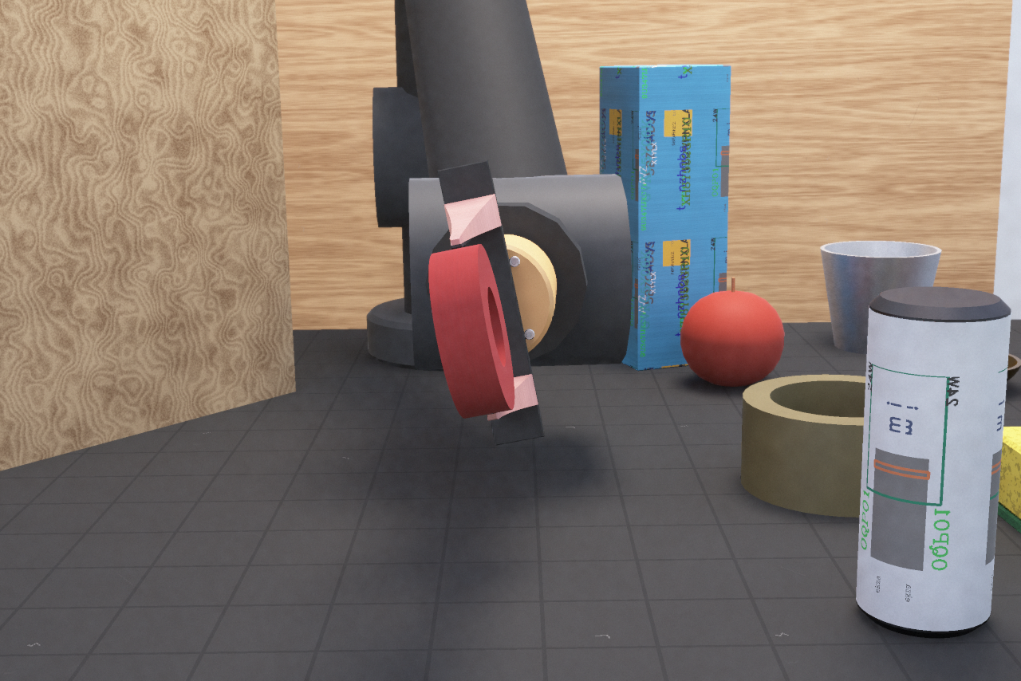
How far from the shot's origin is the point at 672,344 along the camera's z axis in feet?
3.153

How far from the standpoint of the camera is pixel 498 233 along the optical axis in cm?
58.0

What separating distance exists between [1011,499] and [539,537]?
23.1 centimetres

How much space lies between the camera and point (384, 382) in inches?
36.83

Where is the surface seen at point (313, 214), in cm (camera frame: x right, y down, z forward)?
(-21.1, -13.5, 138.5)

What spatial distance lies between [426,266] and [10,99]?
258 mm

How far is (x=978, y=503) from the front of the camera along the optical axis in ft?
1.640

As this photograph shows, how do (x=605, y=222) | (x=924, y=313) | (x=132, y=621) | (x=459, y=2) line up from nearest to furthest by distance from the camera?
(x=924, y=313) < (x=132, y=621) < (x=605, y=222) < (x=459, y=2)

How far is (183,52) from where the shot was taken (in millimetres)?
806

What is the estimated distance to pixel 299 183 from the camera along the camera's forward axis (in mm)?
1378

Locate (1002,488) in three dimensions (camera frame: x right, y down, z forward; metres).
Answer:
(0.244, 0.073, 0.641)

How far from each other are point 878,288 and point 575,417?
0.944 feet

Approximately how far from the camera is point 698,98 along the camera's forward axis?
0.929m

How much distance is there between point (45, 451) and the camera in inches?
30.16

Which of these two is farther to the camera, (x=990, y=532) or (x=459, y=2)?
(x=459, y=2)

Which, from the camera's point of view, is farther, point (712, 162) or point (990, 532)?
point (712, 162)

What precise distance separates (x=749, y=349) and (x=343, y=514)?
0.334 metres
